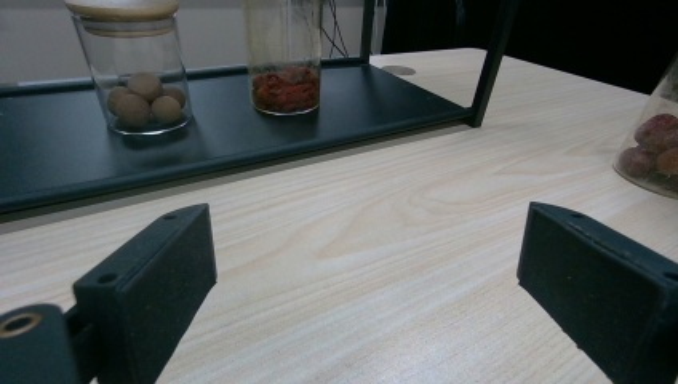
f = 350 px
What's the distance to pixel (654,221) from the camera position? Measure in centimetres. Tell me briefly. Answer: Looks like 22.1 cm.
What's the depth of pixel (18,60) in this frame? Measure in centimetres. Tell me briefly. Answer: It's 120.4 cm away.
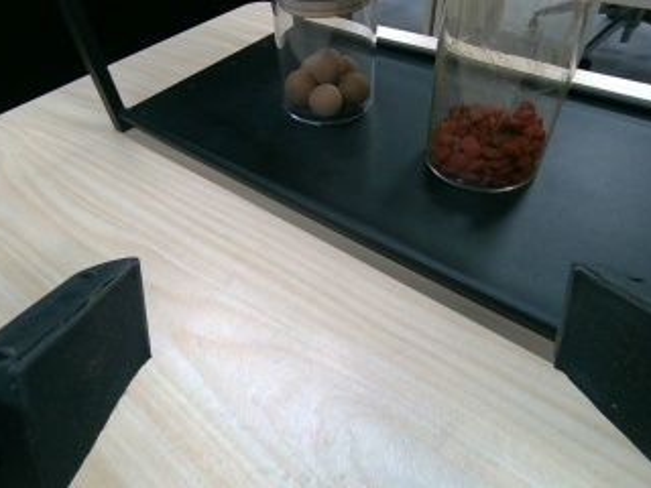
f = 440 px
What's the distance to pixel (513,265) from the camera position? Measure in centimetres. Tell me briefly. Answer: Looks like 21.0 cm.
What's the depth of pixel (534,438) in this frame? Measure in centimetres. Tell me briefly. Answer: It's 16.4 cm away.
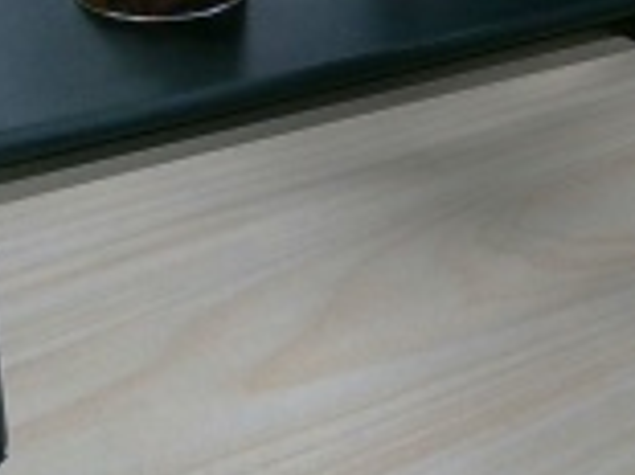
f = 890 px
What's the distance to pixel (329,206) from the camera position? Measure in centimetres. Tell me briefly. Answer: Looks like 23.1 cm.
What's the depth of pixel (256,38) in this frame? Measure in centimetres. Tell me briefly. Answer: It's 29.6 cm away.
